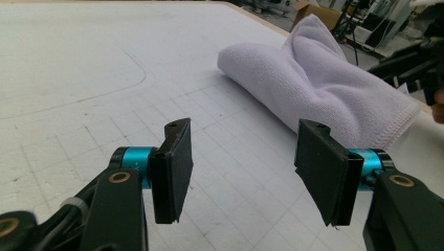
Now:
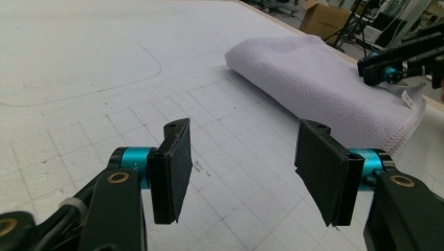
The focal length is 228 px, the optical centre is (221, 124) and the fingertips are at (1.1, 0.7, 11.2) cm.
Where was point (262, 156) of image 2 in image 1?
[247, 166]
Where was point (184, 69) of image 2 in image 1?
[170, 76]
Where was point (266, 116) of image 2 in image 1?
[253, 123]
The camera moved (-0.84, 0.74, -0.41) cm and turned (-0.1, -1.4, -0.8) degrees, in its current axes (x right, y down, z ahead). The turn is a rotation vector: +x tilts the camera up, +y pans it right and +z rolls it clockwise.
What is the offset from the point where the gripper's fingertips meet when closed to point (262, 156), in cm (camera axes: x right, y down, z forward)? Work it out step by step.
Same point in image 1: (247, 166)
Lens distortion: small
Without the rotation = (247, 166) rotated by (0.1, 1.4, 0.8) degrees = (252, 166)
Disparity in x = 252 - 262 = -10 px
Pixels from centre = 252 - 221 = 31 px
Depth = (focal length · move right - pixels from centre · move ahead) / disparity = (228 · (-0.84) - 31 · (-0.41)) / (-10) = (-191.52 - (-12.71)) / (-10) = -178.81 / (-10) = 17.9 cm
Right of the camera = (x - centre x) · depth / focal length = (262 - 221) · 17.9 / 228 = 3.2 cm
Down from the camera = (y - centre y) · depth / focal length = (156 - 124) · 17.9 / 228 = 2.5 cm
From the fingertips = (right, down, depth) - fingertips = (3.2, 2.5, 17.9) - (1.1, 0.7, 11.2) = (2.1, 1.8, 6.7) cm
Would the fingertips close on that exact spot? no
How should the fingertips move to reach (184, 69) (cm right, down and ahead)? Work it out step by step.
Same point in image 1: (170, 76)
Lens distortion: small
Without the rotation = (170, 76) rotated by (0.1, 1.4, 0.8) degrees = (176, 75)
Disparity in x = 176 - 184 = -8 px, too small to triangulate
Depth by eye ≈ 25.8 cm
Right of the camera = (x - centre x) · depth / focal length = (184 - 221) · 25.8 / 228 = -4.2 cm
Down from the camera = (y - centre y) · depth / focal length = (69 - 124) · 25.8 / 228 = -6.2 cm
From the fingertips = (right, down, depth) - fingertips = (-4.2, -6.2, 25.8) - (1.1, 0.7, 11.2) = (-5.3, -6.9, 14.6) cm
Would the fingertips close on that exact spot? no
